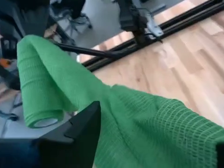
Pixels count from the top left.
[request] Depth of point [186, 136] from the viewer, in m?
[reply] Roughly 0.07 m from the viewpoint.
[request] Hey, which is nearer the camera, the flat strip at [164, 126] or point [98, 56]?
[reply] That's the flat strip at [164, 126].
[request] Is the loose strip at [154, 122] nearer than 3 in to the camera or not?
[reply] No.
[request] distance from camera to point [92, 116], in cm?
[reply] Its depth is about 8 cm.
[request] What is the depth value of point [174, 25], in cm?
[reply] 61 cm from the camera.
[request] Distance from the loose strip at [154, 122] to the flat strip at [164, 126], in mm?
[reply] The distance is about 8 mm.
